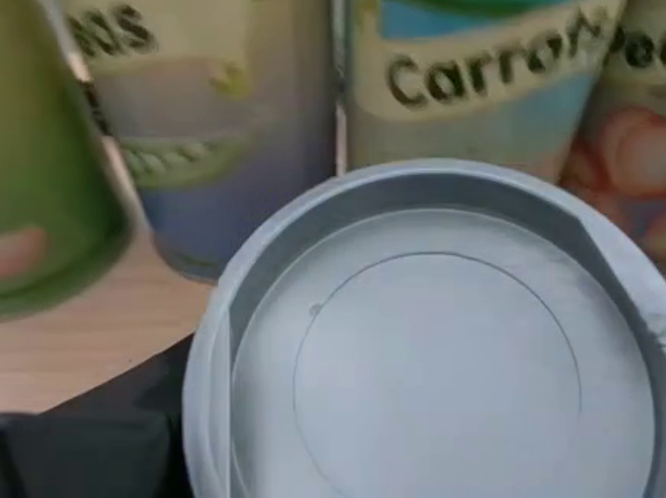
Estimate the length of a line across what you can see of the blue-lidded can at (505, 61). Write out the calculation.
True size ≈ 5.6 cm
Opposite edges: (347, 61), (601, 61)
Size in pixels = 601 - 347 = 254 px
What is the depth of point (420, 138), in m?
0.117
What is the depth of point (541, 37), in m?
0.097
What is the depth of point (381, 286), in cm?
7.9
